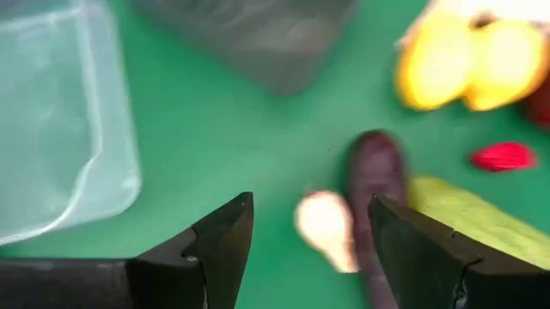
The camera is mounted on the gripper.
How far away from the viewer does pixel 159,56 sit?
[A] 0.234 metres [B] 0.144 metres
A
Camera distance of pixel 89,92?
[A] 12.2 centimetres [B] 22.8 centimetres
B
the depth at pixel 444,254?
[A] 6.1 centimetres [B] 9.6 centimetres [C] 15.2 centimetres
A
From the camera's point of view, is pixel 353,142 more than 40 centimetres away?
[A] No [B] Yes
A
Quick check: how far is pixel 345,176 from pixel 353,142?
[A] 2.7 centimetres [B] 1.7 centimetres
A
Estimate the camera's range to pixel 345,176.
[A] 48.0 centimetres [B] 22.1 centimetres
B
